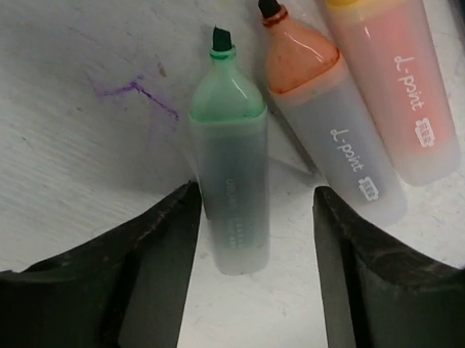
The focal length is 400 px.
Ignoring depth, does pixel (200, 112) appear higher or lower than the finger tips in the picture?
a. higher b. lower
a
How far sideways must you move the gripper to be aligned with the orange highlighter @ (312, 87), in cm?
Right by 1.8 cm.
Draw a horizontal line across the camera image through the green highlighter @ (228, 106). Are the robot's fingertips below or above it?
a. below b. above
a
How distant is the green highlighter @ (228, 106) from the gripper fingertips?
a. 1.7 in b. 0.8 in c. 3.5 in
a
